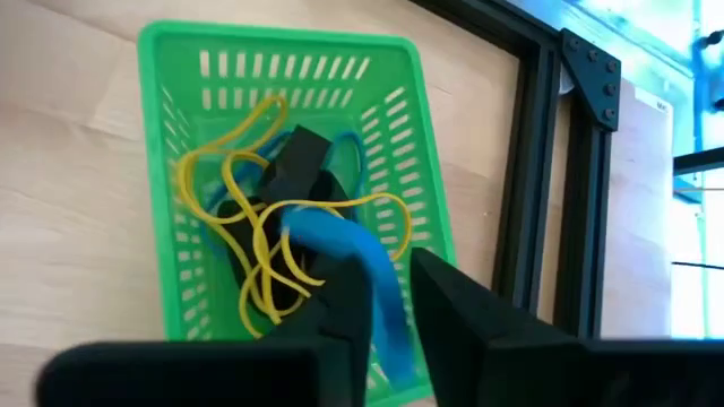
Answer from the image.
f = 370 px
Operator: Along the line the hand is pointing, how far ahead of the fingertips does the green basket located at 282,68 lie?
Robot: 7.7cm
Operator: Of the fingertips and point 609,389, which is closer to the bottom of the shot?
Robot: point 609,389
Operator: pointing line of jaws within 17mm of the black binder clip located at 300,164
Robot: nope
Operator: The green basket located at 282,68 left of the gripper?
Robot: yep
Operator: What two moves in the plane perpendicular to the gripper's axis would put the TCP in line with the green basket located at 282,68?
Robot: left: 4.6cm / up: 5.4cm
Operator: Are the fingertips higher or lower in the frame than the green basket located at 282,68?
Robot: lower
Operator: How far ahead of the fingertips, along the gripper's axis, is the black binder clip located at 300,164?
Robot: 7.2cm
